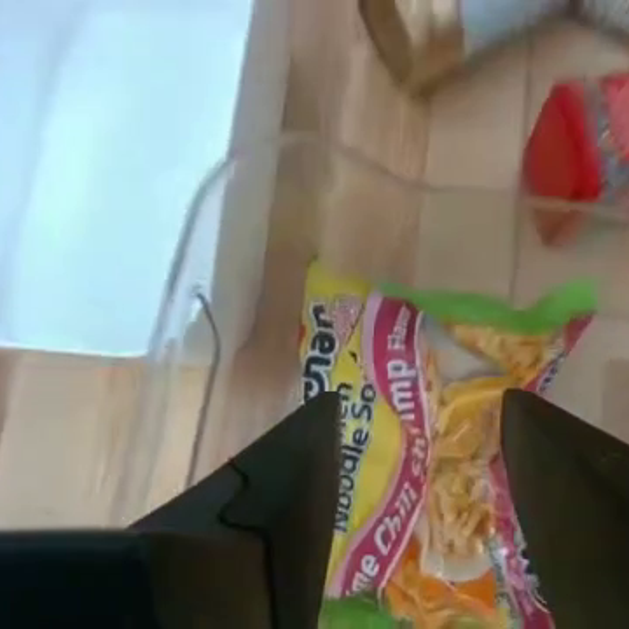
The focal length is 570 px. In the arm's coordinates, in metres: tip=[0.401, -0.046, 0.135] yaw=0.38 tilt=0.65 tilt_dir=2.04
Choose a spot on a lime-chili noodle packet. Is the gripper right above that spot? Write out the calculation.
Lime-chili noodle packet: at (430, 462)
Going straight down, the gripper lands at: (426, 449)
Gap right in the image ≈ 0.002 m
Gap up in the image ≈ -0.004 m
Image right, in the arm's axes = (cos(yaw), sin(yaw)) = (cos(0.38), sin(0.38)) = (0.929, 0.371)
Image up, in the arm's axes = (-sin(yaw), cos(yaw)) = (-0.371, 0.929)
Move = gap right · image right + gap up · image up = 0.002 · (0.929, 0.371) + (-0.004) · (-0.371, 0.929) = (0.003, -0.003) m
New position = tip + move = (0.401, -0.046) + (0.003, -0.003) = (0.404, -0.049) m
Length of the move = √(0.003² + (-0.003)²) = 0.004 m
Lined up (within 0.02 m)? 0.004 < 0.02, so yes
